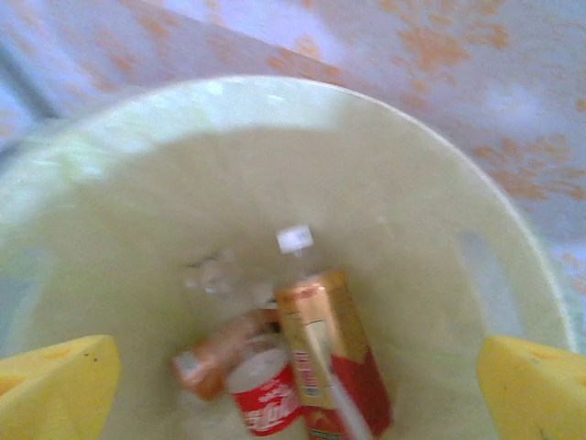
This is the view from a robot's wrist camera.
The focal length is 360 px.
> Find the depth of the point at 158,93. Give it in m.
0.199 m, roughly.
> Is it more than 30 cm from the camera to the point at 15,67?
yes
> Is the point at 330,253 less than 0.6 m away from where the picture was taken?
yes
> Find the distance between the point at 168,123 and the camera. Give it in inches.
It's 8.4 in away.
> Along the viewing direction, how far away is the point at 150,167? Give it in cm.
It's 22.6 cm away.
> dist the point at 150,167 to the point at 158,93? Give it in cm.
Straight line: 4.8 cm.
